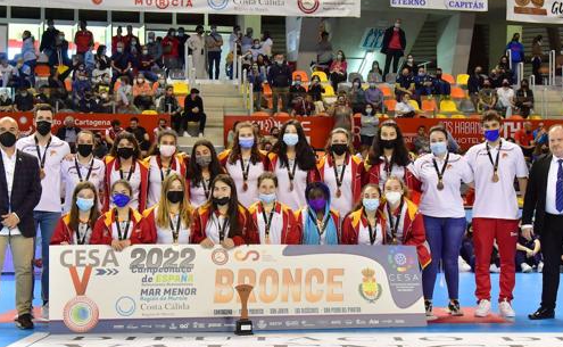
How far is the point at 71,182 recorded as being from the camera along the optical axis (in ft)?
31.1

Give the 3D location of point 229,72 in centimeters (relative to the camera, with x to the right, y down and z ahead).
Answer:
(-145, -280, 2519)

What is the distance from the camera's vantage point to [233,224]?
28.6ft

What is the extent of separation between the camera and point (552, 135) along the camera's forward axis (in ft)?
32.1

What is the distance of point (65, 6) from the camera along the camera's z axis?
23.7 metres

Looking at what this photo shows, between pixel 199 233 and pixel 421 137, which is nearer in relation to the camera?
pixel 199 233

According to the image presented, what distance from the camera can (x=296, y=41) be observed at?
2883cm

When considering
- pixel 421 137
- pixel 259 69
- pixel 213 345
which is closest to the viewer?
pixel 213 345

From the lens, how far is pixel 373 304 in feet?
28.9

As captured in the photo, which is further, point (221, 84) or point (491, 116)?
point (221, 84)

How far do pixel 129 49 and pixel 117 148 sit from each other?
15694 millimetres

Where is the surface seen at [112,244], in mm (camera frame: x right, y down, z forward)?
(-1587, 660, 8499)

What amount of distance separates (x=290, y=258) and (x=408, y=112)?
14519 mm

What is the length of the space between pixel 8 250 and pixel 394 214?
744cm

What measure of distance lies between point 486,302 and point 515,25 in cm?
2787

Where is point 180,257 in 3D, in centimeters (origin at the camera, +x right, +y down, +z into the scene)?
(-95, 79, 856)

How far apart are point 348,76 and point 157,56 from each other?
18.5ft

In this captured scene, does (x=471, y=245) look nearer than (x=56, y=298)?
No

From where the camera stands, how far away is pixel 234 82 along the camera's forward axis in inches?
966

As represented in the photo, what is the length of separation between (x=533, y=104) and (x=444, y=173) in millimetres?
15832

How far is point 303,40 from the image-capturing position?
28472 mm

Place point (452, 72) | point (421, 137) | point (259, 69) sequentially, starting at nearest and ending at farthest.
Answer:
point (421, 137) < point (259, 69) < point (452, 72)

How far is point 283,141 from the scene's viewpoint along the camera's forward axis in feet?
31.5
